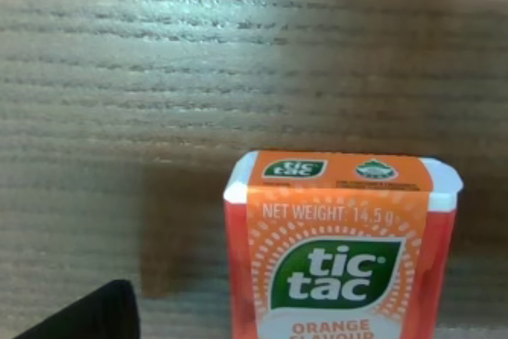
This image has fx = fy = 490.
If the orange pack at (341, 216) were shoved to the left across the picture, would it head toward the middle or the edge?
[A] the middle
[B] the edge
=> [A]
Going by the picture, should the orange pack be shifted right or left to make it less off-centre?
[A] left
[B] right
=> [A]
